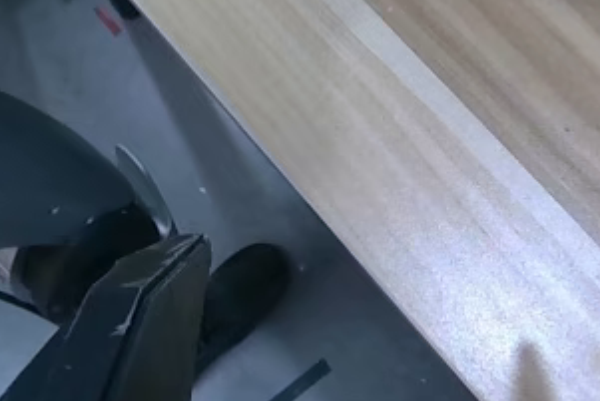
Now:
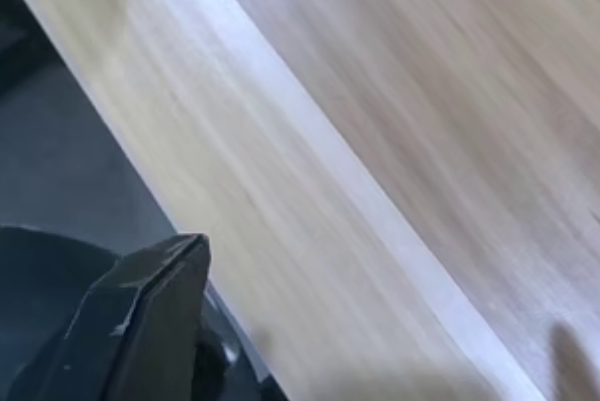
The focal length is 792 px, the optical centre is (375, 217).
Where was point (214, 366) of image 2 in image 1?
[147, 234]
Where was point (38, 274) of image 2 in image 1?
out of view
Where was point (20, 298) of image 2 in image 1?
out of view
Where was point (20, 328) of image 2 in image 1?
out of view
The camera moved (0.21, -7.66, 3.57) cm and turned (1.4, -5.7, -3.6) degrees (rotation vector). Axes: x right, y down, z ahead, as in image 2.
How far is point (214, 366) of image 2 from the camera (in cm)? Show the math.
In image 1: (147, 234)
Lens distortion: small
Corrected for the turn = (147, 234) rotated by (-1.4, 5.7, 3.6) degrees = (229, 241)
Disparity in y = 241 - 366 = -125 px
Pixels from centre = 241 - 217 = 24 px
Depth = (focal length * move down - pixels from centre * move ahead) / disparity = (792 * (-7.66) - 24 * 3.57) / (-125) = (-6066.72 - 85.68) / (-125) = -6152.4 / (-125) = 49.2 cm
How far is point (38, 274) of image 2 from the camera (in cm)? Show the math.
In image 1: out of view, so can't triangulate
Estimated depth ≈ 35.0 cm
